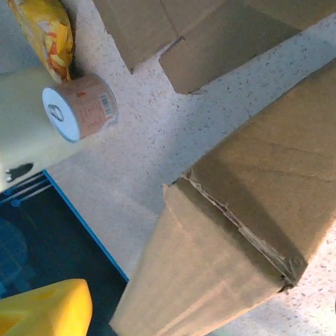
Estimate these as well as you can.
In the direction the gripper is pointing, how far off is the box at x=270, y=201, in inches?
about 1.6 inches

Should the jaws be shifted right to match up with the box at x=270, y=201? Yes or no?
yes

